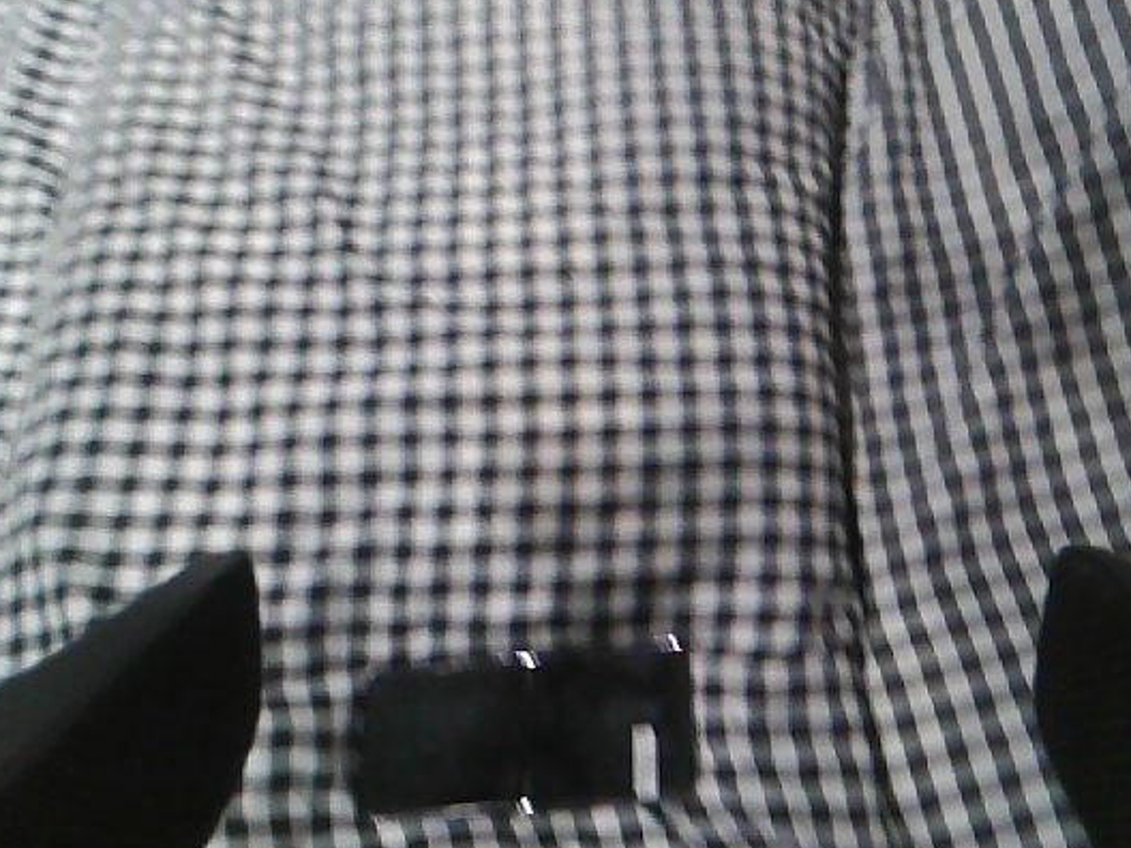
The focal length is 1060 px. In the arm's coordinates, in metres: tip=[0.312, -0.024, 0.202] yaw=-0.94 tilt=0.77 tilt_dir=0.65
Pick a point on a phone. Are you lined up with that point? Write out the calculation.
Phone: at (525, 731)
Where the gripper would land if lowered straight down: (647, 769)
Offset right in the image ≈ -0.059 m
Offset up in the image ≈ 0.016 m
Image right, in the arm's axes = (cos(yaw), sin(yaw)) = (cos(-0.94), sin(-0.94)) = (0.590, -0.808)
Image up, in the arm's axes = (-sin(yaw), cos(yaw)) = (0.808, 0.590)
Move = offset right × image right + offset up × image up = -0.059 × (0.590, -0.808) + 0.016 × (0.808, 0.590) = (-0.022, 0.057) m
New position = tip + move = (0.312, -0.024) + (-0.022, 0.057) = (0.290, 0.033) m
Distance to move = √((-0.022)² + 0.057²) = 0.061 m
Lined up (within 0.02 m)? 0.061 ≥ 0.02, so no
